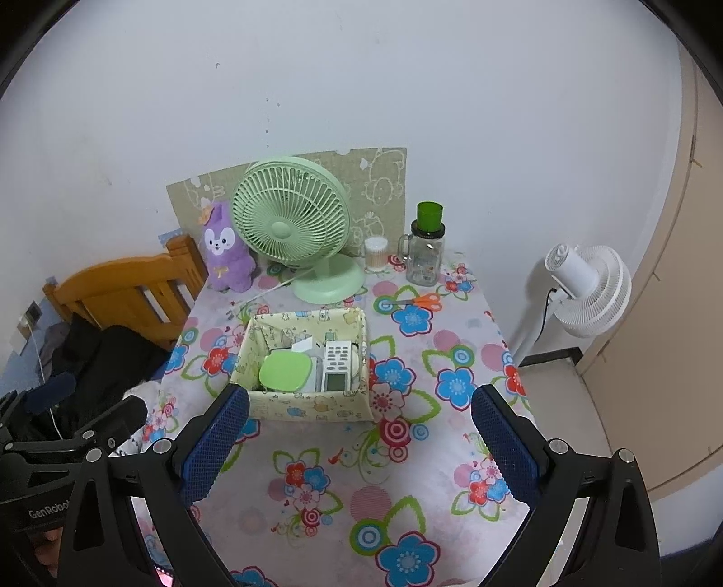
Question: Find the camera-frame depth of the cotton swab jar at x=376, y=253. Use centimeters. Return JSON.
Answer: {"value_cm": 63.8}

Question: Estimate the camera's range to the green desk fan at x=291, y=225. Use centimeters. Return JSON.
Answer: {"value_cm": 42.5}

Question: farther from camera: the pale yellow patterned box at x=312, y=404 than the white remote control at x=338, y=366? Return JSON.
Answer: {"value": false}

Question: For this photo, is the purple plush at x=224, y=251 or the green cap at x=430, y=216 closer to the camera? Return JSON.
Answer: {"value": "green cap"}

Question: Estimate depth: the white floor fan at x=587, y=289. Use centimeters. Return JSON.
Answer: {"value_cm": 57.8}

